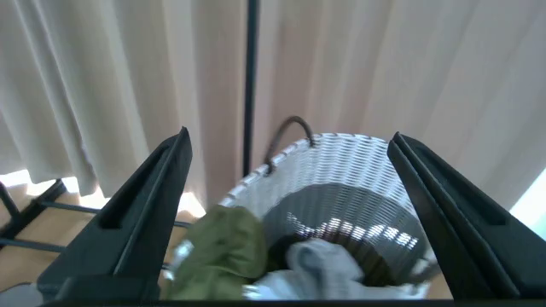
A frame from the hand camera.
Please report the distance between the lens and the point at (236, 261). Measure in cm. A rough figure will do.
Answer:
It's about 36cm away.
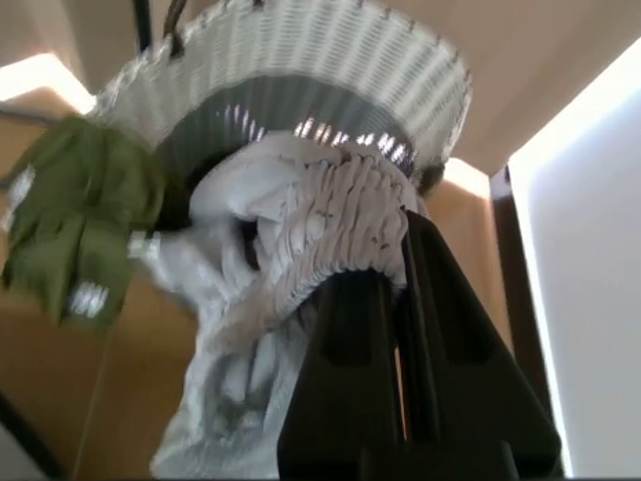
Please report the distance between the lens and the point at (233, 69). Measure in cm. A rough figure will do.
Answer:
It's about 64cm away.
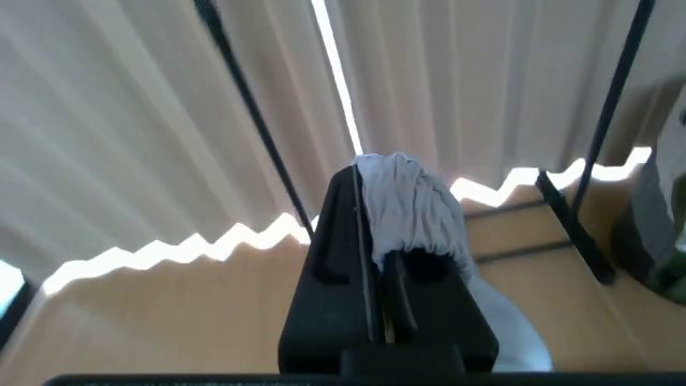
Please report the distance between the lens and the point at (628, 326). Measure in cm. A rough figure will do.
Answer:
It's about 83cm away.
